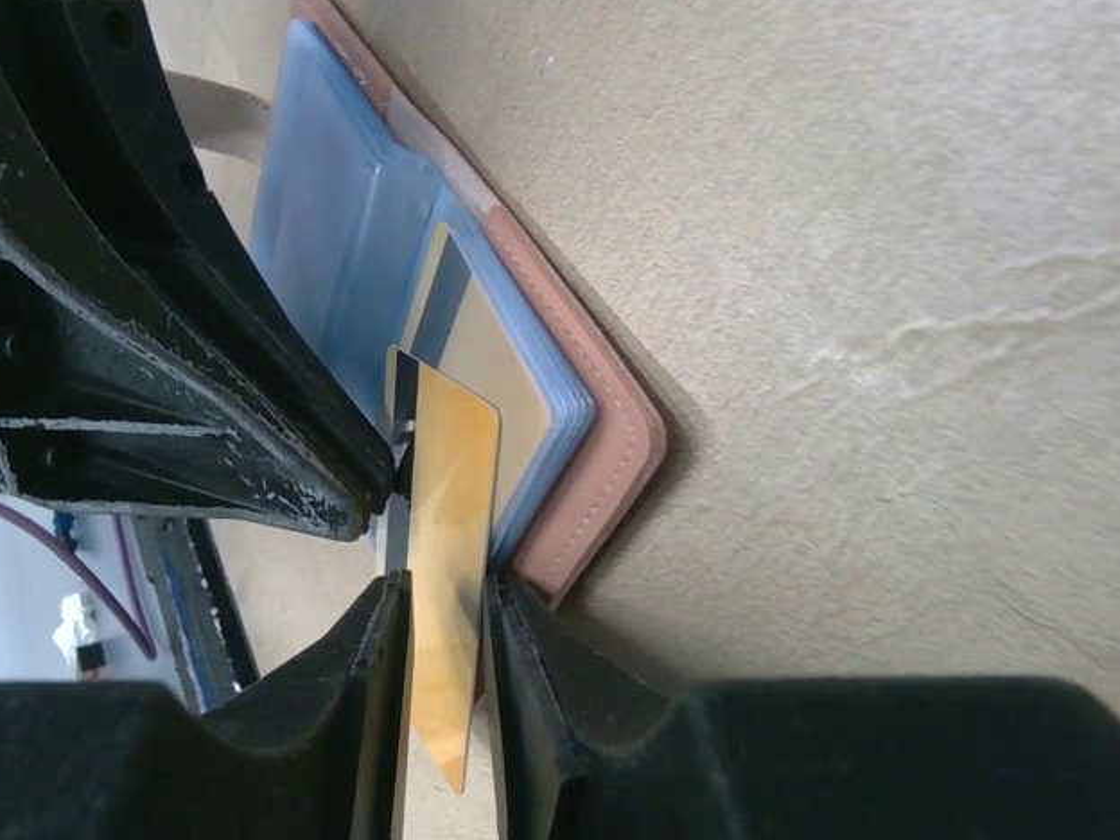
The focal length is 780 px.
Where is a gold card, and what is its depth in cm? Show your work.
Location: (453, 437)
Edges: (442, 376), (467, 747)
Span in pixels = √((467 - 442)² + (747 - 376)²) = 372 px
Actual span ≈ 7.9 cm
Depth = focal length × actual span / span in pixels = 780 × 7.9 / 372 = 16.6 cm
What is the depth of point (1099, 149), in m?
0.070
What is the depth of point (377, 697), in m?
0.103
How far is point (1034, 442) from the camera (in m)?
0.078
